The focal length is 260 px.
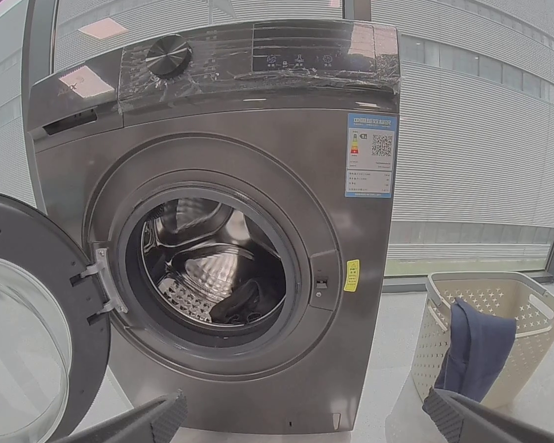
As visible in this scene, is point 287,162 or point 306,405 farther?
point 306,405

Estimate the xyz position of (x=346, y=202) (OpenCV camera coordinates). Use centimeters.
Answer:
(9.4, -2.7, 34.2)

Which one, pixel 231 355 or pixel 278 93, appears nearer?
pixel 278 93

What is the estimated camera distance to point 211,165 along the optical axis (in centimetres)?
35.3

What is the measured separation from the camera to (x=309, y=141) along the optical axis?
325mm

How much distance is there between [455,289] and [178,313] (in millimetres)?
741

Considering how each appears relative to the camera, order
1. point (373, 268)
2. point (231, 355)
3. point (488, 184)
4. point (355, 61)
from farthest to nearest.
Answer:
point (488, 184), point (231, 355), point (373, 268), point (355, 61)

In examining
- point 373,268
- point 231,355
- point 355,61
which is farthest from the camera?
point 231,355

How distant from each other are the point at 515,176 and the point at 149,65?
1.59m

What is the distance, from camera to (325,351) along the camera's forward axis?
0.41 metres

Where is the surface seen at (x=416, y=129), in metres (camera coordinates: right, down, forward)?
(0.603, -0.431, 1.025)

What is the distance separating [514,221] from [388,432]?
1345 millimetres

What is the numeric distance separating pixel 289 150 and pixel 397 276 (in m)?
1.12

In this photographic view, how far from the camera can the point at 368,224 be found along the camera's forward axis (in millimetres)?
347

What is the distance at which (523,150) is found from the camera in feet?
3.25

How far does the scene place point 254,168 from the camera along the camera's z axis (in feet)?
1.14

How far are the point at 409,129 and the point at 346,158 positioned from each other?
91.5cm

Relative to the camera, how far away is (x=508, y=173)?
3.377 ft

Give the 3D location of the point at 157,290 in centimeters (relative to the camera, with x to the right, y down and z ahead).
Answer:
(-25.2, 13.7, 49.8)

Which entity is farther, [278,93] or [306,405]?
[306,405]

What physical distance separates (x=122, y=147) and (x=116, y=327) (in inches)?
13.59

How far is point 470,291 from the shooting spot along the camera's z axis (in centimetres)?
61.6

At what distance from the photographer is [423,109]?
3.286 feet
